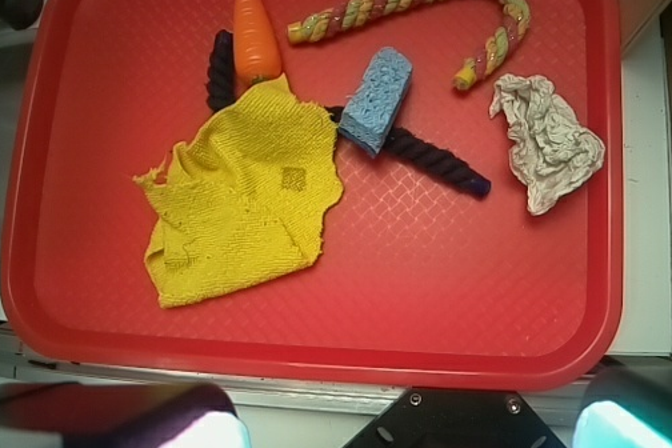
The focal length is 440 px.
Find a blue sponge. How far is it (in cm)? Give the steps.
Pixel: (376, 99)
Edge pixels: (356, 90), (397, 109)
Size in the image = √((397 - 356)² + (109 - 90)²) = 45 px
True size ≈ 2.7 cm
Depth = focal length × true size / size in the image = 440 × 2.7 / 45 = 26.4 cm
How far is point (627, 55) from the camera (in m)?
0.298
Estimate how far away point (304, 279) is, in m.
0.286
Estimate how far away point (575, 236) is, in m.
0.283
